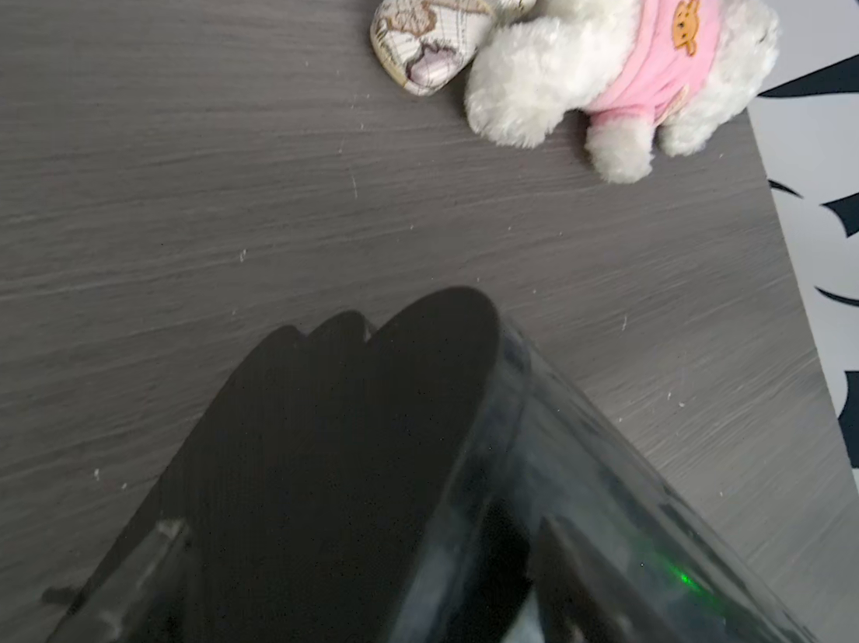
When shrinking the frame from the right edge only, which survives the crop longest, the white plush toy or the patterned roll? the patterned roll
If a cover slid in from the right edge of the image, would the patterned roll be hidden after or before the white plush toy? after
